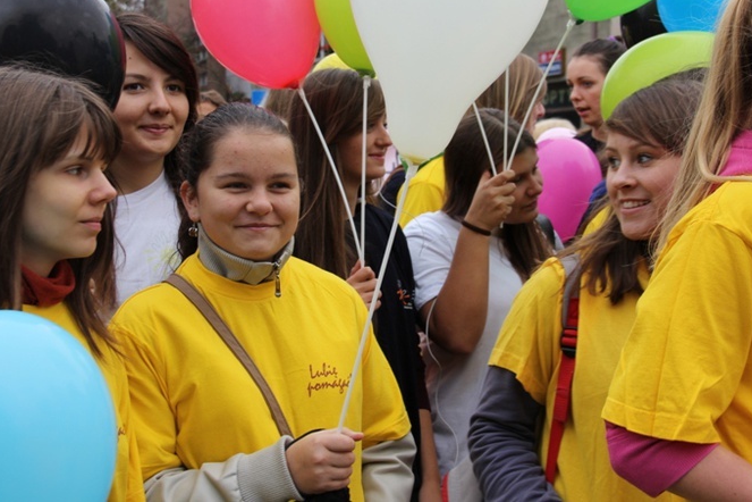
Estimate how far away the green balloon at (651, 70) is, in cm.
260.2
